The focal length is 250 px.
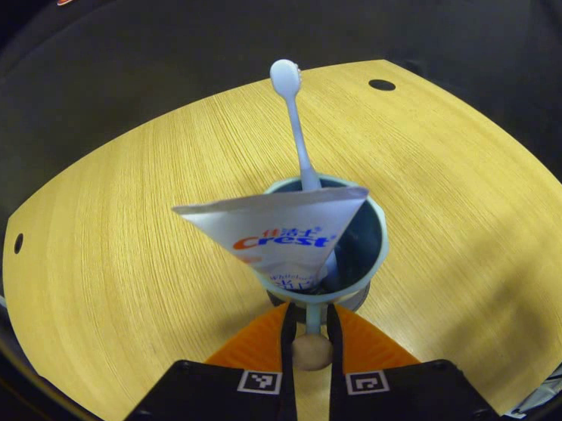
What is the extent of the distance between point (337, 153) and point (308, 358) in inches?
12.46

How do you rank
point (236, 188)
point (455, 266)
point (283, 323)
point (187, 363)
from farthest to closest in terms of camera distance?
point (236, 188), point (455, 266), point (283, 323), point (187, 363)

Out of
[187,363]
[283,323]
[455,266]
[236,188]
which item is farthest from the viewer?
[236,188]

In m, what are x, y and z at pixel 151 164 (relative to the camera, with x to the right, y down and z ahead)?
(-0.242, -0.093, 0.391)

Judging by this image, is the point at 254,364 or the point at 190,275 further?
the point at 190,275

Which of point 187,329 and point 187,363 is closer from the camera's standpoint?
point 187,363

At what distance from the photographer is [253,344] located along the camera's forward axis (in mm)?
90

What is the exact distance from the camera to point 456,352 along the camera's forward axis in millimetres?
170

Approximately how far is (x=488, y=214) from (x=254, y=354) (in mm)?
368

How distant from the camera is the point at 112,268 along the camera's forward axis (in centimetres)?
30.0

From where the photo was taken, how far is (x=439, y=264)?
0.238 metres

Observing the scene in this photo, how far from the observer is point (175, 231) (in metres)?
0.318

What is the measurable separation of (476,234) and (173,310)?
0.417 m

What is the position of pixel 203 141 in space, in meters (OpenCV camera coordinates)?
(-0.143, -0.137, 0.399)

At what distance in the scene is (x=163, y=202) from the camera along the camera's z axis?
34.1 cm

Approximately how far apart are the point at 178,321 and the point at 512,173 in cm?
60.5

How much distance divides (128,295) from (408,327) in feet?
1.190

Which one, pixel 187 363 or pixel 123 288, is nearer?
pixel 187 363

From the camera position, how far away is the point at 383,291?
230 millimetres

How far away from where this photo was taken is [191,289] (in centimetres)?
27.2

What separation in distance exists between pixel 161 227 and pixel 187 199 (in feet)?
0.205

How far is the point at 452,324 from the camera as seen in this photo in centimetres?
19.1

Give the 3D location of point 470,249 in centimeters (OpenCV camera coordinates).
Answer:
(24.6, 6.2, 24.0)
